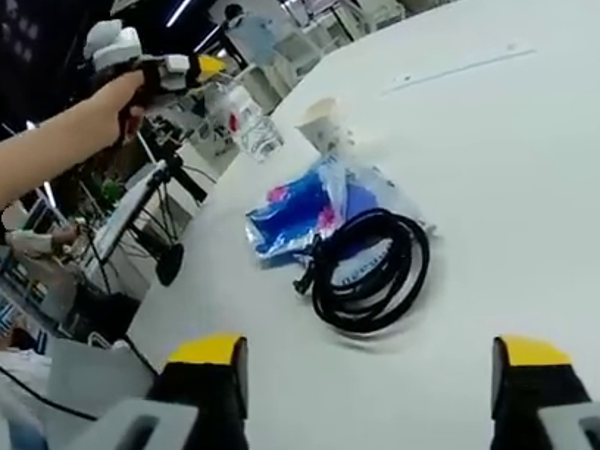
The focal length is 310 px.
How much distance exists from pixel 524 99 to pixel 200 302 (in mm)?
511

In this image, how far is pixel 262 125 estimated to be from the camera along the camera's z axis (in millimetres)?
417

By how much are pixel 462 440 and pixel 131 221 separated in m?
0.67

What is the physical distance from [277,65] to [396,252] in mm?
3573

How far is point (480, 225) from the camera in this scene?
0.22 m

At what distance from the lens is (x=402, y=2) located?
2.19m

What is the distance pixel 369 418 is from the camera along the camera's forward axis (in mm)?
180

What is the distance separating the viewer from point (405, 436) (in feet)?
0.51

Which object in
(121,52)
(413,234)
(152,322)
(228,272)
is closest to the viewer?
(413,234)

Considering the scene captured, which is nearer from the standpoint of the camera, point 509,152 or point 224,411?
point 224,411

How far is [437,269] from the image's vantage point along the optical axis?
0.22 meters

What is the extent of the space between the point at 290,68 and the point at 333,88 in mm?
2856

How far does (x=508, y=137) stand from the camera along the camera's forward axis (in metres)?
0.25

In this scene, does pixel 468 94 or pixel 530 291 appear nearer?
pixel 530 291

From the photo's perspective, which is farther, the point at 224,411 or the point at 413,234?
the point at 413,234

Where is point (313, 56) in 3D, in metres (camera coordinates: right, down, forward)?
(0.078, -1.590, 2.636)

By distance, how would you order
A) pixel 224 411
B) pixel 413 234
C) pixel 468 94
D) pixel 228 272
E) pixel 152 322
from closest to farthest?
pixel 224 411
pixel 413 234
pixel 468 94
pixel 228 272
pixel 152 322

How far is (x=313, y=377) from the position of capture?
234mm

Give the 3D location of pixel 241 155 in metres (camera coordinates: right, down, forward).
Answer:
(-0.162, -0.187, 0.823)

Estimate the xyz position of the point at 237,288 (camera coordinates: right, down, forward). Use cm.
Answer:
(-8.3, 8.3, 39.6)

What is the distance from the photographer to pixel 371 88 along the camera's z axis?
0.56 meters

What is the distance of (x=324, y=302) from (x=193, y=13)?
5957 millimetres

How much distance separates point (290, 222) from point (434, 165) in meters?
0.17
